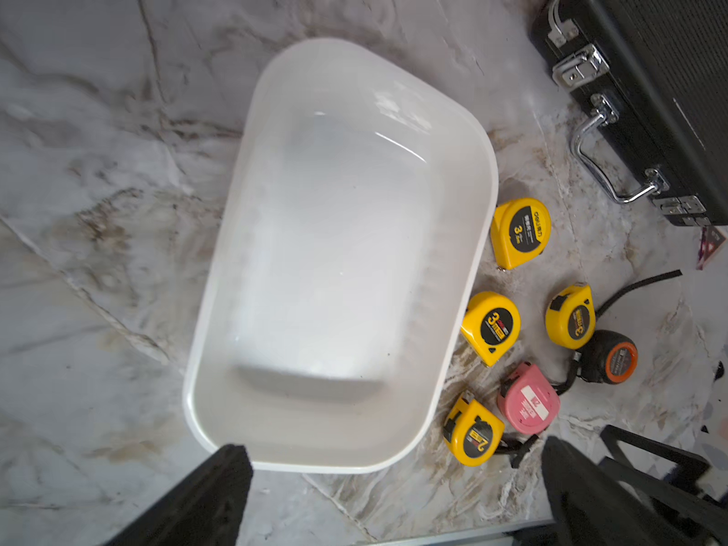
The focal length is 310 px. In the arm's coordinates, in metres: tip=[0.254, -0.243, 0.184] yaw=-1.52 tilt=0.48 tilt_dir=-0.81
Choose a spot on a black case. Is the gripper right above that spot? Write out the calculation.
Black case: pixel (712, 63)
Where the gripper would land: (319, 316)
Offset right in the picture ≈ 0.342 m
Offset up in the picture ≈ 0.204 m
Picture right, in the arm's axes = (cos(yaw), sin(yaw)) = (cos(-1.52), sin(-1.52)) = (0.051, -0.999)
Picture up, in the arm's axes = (-sin(yaw), cos(yaw)) = (0.999, 0.051)
Move = offset right · picture right + offset up · picture up = 0.342 · (0.051, -0.999) + 0.204 · (0.999, 0.051) = (0.221, -0.331) m
Target = tip + move = (0.254, -0.243) + (0.221, -0.331) = (0.475, -0.574) m
Length of the move = √(0.221² + (-0.331)²) = 0.398 m
Lined up (within 0.02 m)? 0.398 ≥ 0.02, so no
